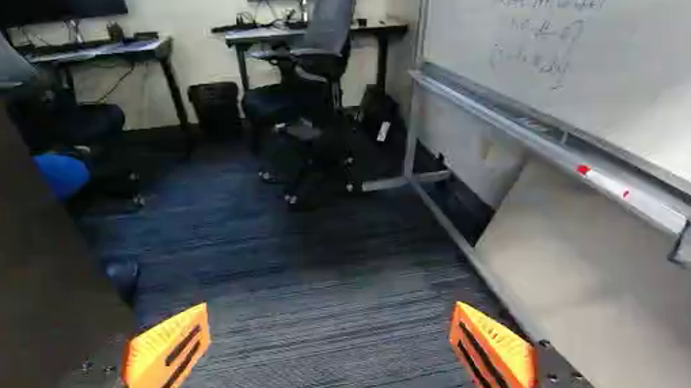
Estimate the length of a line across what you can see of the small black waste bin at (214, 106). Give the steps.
Actual size ≈ 43.0 cm
Edge pixels: (212, 83), (218, 139)
Size in the image = √((218 - 212)² + (139 - 83)²) = 56 px
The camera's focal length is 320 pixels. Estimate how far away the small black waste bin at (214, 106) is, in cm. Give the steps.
Distance from the camera = focal length × actual size / size in the image = 320 × 43.0 / 56 = 245.7 cm
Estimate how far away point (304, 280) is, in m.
1.42
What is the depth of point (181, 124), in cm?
258.8
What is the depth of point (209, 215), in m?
1.84
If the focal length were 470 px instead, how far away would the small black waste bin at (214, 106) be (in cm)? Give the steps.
Distance from the camera = focal length × actual size / size in the image = 470 × 43.0 / 56 = 360.9 cm
